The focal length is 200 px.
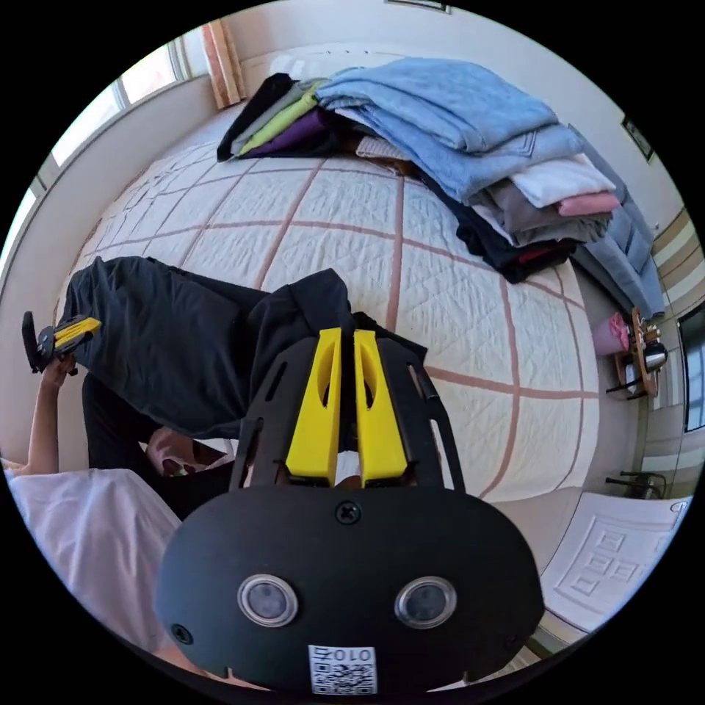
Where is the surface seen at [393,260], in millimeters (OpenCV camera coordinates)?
(59, -147, 281)

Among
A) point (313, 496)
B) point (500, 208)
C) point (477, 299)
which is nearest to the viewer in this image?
point (313, 496)

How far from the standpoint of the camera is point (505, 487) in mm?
216

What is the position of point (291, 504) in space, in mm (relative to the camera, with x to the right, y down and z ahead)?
(-17, 39, 46)

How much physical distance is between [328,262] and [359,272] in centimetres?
4.8

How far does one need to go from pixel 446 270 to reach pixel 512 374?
0.607ft

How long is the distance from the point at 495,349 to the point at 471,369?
0.06 m

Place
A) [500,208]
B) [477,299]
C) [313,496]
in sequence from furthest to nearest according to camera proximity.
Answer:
[477,299] > [500,208] > [313,496]

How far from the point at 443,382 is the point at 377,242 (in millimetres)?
228

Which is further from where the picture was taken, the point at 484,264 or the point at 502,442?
the point at 484,264

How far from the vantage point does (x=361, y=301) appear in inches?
10.25

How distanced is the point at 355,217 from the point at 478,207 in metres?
0.21

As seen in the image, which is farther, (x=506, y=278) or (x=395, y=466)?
(x=506, y=278)

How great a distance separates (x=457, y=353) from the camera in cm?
24.8

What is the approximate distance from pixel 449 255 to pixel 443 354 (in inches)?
6.95

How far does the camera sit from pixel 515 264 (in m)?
0.26

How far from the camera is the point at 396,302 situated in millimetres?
262

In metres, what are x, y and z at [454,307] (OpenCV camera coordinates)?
(0.143, -0.074, 0.265)

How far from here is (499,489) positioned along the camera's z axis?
218 millimetres

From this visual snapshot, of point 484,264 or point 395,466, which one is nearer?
point 395,466

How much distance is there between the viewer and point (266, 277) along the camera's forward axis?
265 mm

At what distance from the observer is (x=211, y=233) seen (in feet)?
0.96

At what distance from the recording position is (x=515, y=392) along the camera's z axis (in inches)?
9.20
